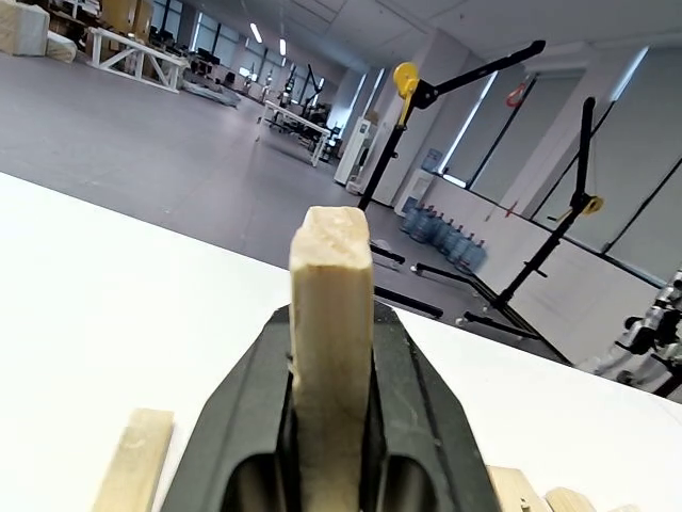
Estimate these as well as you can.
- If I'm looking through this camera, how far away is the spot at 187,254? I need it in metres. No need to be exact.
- About 0.40 metres.
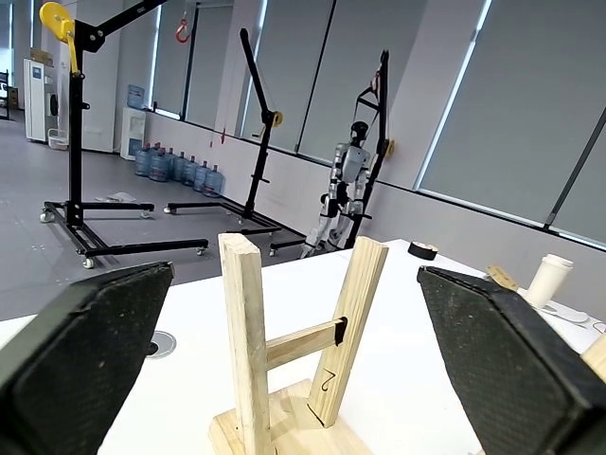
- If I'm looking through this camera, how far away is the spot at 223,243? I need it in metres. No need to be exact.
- About 0.17 metres.
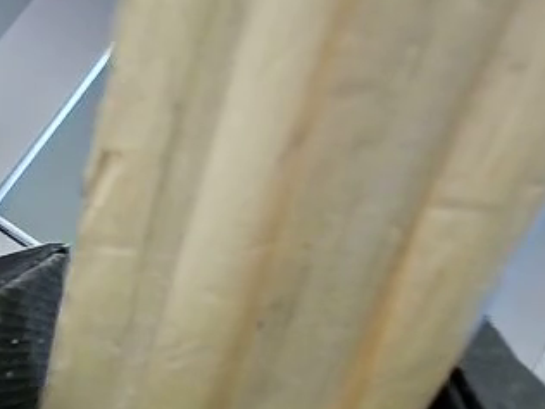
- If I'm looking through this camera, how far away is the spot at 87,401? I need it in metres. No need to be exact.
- About 0.06 metres.
